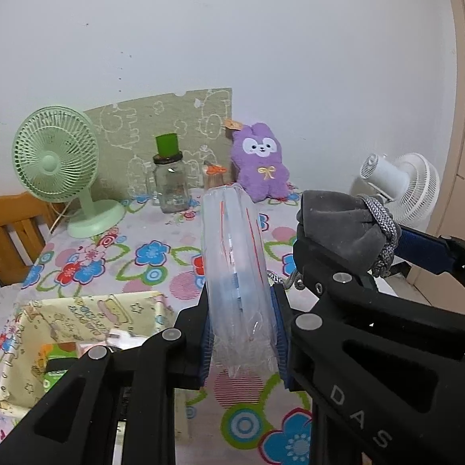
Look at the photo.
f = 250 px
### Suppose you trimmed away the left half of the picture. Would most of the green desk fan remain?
No

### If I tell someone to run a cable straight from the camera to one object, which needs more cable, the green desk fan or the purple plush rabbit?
The purple plush rabbit

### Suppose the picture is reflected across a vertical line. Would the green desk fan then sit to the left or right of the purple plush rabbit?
Right

